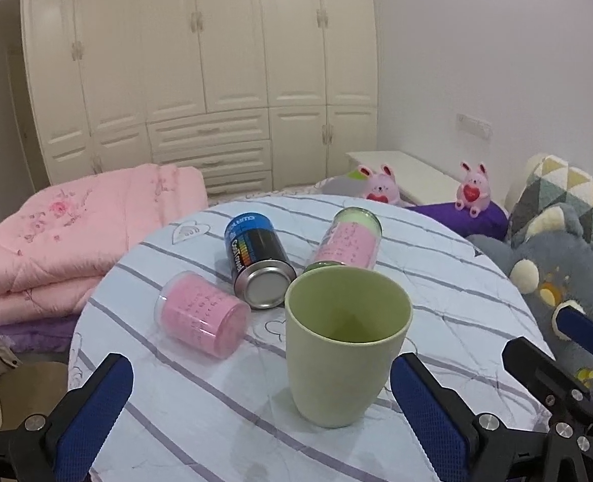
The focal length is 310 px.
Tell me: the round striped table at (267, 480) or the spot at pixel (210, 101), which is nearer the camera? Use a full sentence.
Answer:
Of the round striped table at (267, 480) and the spot at pixel (210, 101), the one in front from the camera's view is the round striped table at (267, 480).
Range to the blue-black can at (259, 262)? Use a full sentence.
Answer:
The blue-black can at (259, 262) appears at a camera distance of 30.2 cm.
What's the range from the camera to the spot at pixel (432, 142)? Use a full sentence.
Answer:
The distance from the camera to the spot at pixel (432, 142) is 160.0 cm.
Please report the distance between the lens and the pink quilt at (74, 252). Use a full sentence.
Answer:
The photo places the pink quilt at (74, 252) at a depth of 72.2 cm.
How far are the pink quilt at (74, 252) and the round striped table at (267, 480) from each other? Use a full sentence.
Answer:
The Euclidean distance from the pink quilt at (74, 252) to the round striped table at (267, 480) measures 83.6 cm.
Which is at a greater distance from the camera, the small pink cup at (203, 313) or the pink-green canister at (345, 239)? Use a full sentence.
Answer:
Ranking the small pink cup at (203, 313) and the pink-green canister at (345, 239) by depth, the farther comes out as the pink-green canister.
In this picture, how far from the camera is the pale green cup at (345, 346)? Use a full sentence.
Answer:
The depth of the pale green cup at (345, 346) is 15.3 cm.
